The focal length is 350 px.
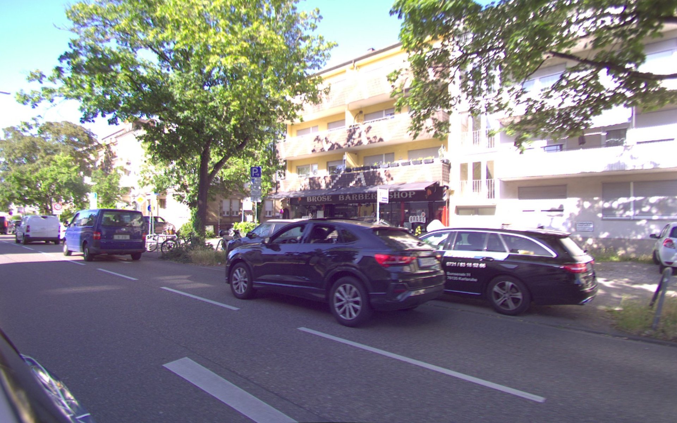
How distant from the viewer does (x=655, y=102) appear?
7.21m

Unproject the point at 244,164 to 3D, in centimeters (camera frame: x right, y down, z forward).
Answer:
(-639, -322, 2524)

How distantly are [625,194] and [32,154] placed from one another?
60.3 meters

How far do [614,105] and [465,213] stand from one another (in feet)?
38.6

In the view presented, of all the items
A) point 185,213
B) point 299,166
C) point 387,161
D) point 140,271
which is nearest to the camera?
point 140,271

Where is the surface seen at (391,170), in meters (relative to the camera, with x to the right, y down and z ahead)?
(3.33, -2.23, 19.97)

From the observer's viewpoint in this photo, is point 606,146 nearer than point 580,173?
Yes

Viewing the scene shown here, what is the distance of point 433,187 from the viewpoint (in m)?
19.4

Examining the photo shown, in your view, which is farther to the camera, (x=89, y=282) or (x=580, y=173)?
(x=580, y=173)

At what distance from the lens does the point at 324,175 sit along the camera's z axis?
25.3m

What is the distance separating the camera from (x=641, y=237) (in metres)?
14.0

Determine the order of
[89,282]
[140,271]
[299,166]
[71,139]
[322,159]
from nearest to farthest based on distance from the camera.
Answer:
[89,282], [140,271], [322,159], [299,166], [71,139]

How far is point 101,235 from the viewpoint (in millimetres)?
12103

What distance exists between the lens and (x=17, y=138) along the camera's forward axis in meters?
44.2

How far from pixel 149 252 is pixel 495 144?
64.9ft

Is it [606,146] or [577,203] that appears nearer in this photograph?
[606,146]

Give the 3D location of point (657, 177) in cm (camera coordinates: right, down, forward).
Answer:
(1268, -127, 1377)

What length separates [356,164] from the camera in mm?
23272

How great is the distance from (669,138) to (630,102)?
803cm

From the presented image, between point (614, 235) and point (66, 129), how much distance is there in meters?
60.1

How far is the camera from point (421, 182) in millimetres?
18418

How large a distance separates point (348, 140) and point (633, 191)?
1409cm

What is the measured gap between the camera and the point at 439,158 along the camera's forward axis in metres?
19.8
